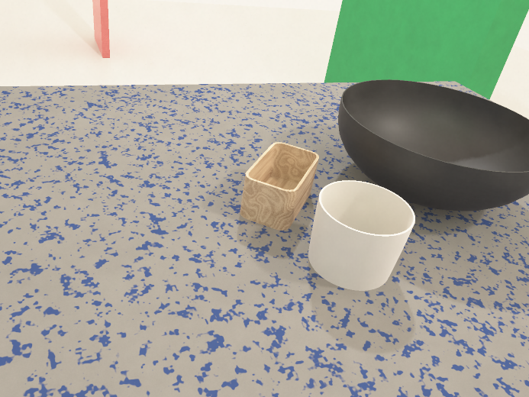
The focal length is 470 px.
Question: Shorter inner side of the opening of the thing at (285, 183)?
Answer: 4.4 cm

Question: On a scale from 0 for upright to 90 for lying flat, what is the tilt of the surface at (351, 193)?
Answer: 2°

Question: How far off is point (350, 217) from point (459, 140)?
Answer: 23.8 cm

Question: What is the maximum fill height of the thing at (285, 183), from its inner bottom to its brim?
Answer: 3.9 cm

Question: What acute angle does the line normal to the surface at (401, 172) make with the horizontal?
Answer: 13°

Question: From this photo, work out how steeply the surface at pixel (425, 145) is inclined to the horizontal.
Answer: 35°

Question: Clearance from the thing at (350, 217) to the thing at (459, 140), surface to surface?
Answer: 3.5 cm

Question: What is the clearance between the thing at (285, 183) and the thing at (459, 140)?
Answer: 3.2 cm

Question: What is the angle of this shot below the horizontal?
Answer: 33°

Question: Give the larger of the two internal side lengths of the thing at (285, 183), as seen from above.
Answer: 8.0 cm

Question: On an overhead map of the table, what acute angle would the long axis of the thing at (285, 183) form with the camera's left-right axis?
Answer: 69°

